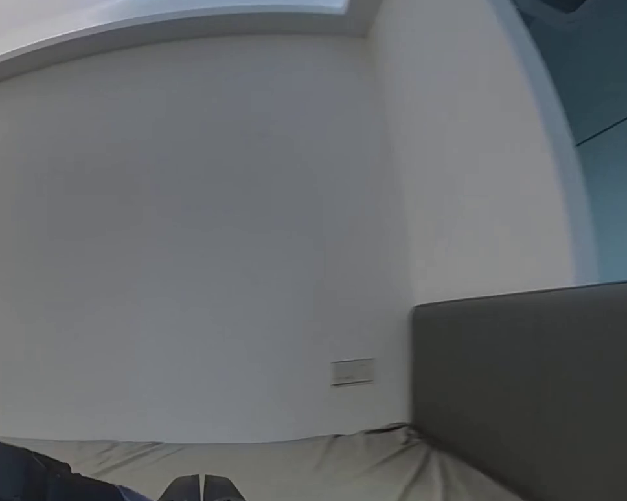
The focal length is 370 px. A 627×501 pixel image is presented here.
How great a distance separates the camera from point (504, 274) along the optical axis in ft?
3.29

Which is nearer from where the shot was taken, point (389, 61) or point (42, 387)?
point (42, 387)

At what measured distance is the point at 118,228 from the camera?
133.6 cm

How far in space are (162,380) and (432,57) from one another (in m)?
1.60

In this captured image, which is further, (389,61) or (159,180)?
(389,61)

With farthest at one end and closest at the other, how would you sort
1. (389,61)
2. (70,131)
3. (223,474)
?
(389,61) > (70,131) > (223,474)

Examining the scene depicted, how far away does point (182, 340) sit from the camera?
1.30 m

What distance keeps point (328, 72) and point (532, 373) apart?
4.933ft

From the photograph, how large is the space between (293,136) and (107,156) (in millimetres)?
807

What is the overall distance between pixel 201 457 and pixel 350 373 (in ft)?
2.17

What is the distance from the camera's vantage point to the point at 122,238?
1.33m

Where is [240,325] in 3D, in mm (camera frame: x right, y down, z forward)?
(-275, 287, 1363)

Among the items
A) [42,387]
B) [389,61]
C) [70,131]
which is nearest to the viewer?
[42,387]

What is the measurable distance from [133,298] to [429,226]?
1191 millimetres

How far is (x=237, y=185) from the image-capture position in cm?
147.4

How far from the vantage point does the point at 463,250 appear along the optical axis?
3.983 ft

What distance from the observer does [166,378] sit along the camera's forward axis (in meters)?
1.26

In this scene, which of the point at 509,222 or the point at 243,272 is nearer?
the point at 509,222

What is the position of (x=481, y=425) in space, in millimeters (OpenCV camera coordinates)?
(518, 467, 938)

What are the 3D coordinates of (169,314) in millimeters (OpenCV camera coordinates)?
(-548, 239, 1313)

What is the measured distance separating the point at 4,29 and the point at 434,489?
9.224ft

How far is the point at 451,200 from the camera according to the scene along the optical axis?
1.27m

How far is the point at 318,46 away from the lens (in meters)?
1.72
